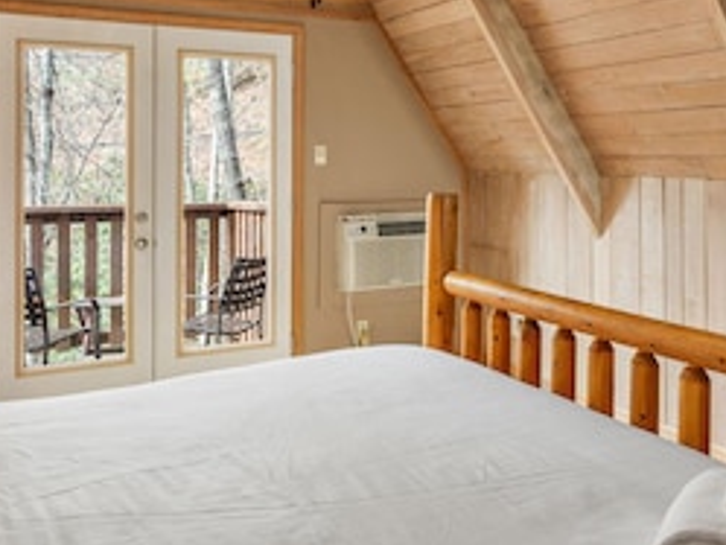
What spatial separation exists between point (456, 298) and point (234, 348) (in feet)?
7.15

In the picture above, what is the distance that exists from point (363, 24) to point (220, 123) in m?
0.97

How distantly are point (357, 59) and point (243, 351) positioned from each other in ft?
5.44

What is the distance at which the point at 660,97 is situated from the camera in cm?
363

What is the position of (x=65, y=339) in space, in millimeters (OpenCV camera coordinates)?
(-1379, 298, 4303)

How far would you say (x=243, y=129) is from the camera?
457cm

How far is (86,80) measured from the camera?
164 inches

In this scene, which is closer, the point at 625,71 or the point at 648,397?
the point at 648,397

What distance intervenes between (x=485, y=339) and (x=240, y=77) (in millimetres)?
2373

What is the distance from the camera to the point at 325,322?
191 inches

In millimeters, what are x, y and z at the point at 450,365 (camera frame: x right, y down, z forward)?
(228, 233, 2320)

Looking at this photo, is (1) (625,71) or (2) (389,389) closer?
(2) (389,389)

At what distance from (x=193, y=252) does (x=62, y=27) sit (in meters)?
1.23

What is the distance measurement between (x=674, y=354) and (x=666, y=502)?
448mm

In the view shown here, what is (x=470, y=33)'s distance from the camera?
14.0 ft

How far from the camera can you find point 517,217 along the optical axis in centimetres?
493

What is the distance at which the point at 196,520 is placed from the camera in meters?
1.45

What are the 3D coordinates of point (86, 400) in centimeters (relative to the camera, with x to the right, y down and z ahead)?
(-64, 29, 214)

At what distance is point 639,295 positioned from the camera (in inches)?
164

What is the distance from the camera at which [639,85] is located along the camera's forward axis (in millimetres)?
3673

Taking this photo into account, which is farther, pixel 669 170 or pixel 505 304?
pixel 669 170

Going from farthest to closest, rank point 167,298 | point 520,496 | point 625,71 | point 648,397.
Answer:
1. point 167,298
2. point 625,71
3. point 648,397
4. point 520,496

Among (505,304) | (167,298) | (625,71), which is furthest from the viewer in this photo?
(167,298)
